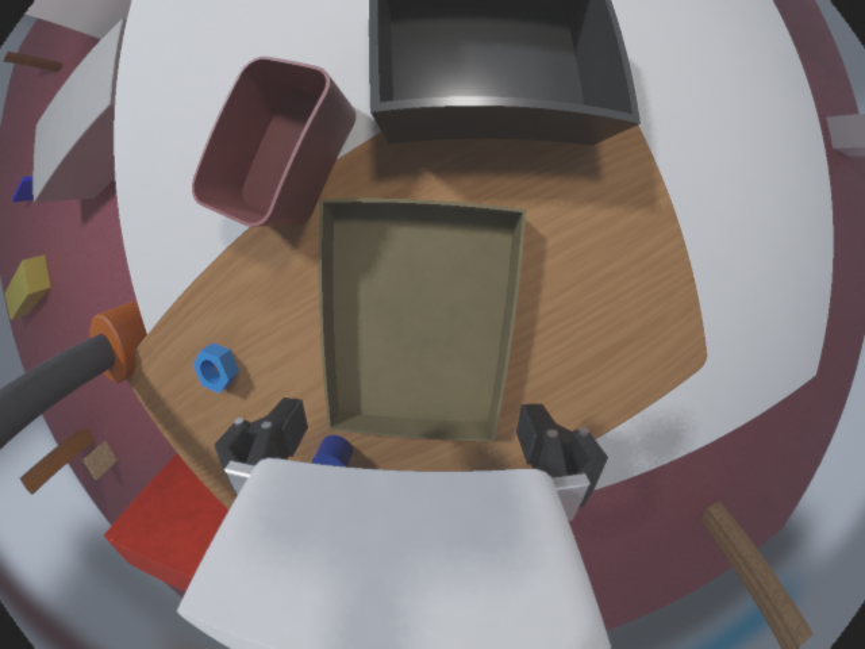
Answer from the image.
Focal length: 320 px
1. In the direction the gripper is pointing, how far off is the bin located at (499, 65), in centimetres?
For the fingertips to be even with the bin located at (499, 65), the arm must advance 11.2 centimeters.
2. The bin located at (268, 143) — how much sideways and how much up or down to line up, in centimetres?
Lining the jaws up with the bin located at (268, 143) requires a translation of 11.9 centimeters to the left and 16.1 centimeters up.
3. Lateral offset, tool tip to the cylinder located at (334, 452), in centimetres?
The side offset from the fingertips to the cylinder located at (334, 452) works out to 7.5 centimeters to the left.
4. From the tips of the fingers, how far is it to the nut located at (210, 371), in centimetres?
The gap between the jaw tips and the nut located at (210, 371) is about 22.9 centimeters.
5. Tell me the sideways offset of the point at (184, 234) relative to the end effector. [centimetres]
Measured sideways from the fingers, the position of the point at (184, 234) is 21.9 centimeters to the left.
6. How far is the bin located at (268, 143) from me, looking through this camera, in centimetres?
Relative to the camera, the bin located at (268, 143) sits at a depth of 20.1 centimeters.
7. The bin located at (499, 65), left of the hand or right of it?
In this image, the bin located at (499, 65) sits on the gripper's right.
